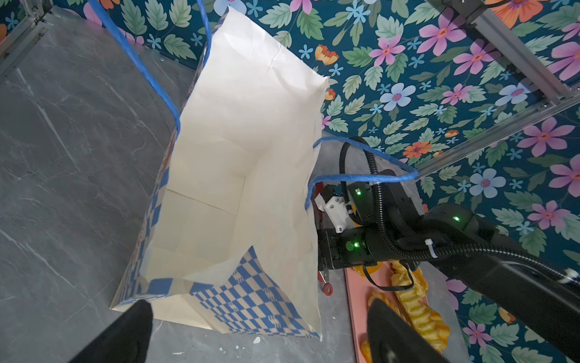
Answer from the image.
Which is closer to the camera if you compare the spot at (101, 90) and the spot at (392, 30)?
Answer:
spot at (101, 90)
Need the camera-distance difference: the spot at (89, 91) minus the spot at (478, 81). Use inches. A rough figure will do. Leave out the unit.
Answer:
-11
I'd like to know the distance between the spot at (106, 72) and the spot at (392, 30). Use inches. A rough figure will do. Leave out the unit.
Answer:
24
